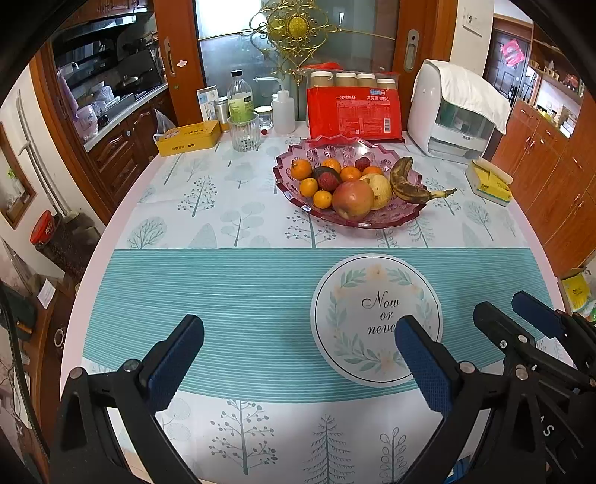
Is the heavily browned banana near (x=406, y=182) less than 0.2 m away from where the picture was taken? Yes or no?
No

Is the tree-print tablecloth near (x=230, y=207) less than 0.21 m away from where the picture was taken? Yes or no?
No

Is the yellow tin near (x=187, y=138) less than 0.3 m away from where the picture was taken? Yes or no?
No

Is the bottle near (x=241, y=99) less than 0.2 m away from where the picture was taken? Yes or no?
No

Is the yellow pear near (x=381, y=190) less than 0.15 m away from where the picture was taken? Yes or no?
No

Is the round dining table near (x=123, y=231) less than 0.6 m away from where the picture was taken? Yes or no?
Yes

